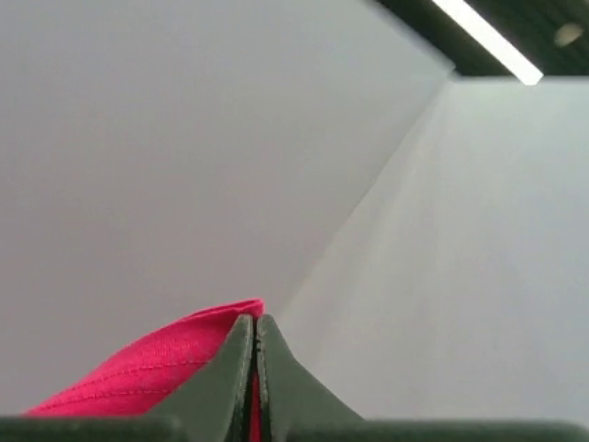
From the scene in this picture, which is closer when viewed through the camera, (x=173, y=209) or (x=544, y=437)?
(x=544, y=437)

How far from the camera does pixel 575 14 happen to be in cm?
313.3

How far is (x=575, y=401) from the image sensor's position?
0.444m

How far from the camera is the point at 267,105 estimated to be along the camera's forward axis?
71.7 centimetres

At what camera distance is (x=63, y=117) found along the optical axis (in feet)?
2.141

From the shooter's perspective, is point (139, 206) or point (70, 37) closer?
point (70, 37)

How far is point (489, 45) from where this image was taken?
124.84 inches

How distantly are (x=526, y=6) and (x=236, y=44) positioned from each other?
2.858 m

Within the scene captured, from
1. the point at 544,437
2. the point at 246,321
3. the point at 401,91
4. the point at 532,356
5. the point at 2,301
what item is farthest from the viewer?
the point at 401,91

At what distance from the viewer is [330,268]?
29.71 inches

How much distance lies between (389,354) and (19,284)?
482 millimetres

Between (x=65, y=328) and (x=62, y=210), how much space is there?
0.551 feet

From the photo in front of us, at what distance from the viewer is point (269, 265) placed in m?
0.766

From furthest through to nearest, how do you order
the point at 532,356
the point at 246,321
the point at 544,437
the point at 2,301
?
the point at 2,301 → the point at 532,356 → the point at 246,321 → the point at 544,437

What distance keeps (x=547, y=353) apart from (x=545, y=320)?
0.033m

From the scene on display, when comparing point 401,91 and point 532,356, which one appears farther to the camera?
point 401,91

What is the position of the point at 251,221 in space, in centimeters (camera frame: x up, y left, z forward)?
(-0.2, 5.9, 74.5)

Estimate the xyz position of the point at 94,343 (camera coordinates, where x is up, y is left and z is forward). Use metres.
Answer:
(-0.173, 0.283, 0.733)

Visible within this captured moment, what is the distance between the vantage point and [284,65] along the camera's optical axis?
71.1 cm

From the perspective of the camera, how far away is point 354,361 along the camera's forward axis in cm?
62.6

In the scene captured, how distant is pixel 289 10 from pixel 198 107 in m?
0.167

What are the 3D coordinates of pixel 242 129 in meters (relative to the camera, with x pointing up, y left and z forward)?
(0.119, 0.069, 0.714)

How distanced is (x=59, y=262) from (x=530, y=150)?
1.949 feet
